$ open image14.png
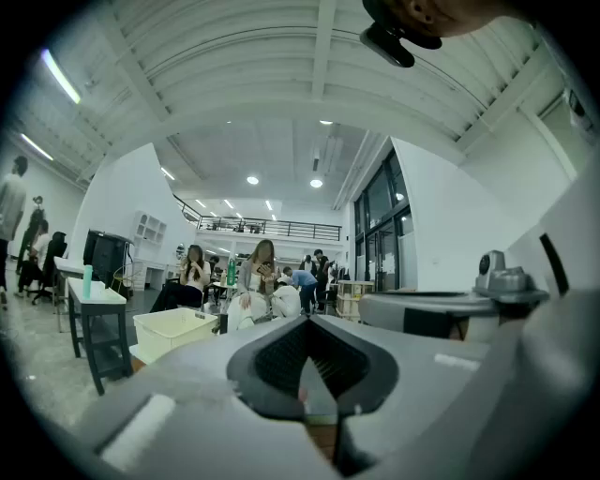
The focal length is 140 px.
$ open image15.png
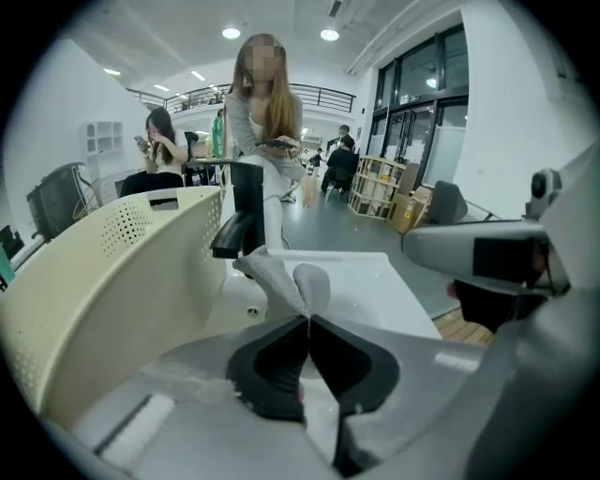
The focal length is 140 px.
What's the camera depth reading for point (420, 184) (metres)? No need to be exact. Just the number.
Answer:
2.2
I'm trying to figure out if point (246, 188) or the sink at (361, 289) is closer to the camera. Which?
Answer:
point (246, 188)
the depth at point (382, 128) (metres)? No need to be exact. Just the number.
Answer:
3.0
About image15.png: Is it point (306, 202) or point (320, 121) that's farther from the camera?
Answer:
point (320, 121)
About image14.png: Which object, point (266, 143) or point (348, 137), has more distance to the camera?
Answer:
point (266, 143)
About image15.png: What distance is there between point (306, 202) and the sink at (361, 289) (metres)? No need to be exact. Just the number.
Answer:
0.4
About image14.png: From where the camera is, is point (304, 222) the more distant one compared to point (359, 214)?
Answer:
Yes.
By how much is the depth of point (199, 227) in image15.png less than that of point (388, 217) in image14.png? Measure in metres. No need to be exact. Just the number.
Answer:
3.1
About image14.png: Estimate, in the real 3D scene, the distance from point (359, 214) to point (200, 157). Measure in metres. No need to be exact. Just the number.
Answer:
7.1
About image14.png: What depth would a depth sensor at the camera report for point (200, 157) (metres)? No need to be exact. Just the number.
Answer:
4.6
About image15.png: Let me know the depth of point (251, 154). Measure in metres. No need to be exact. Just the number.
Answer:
0.5
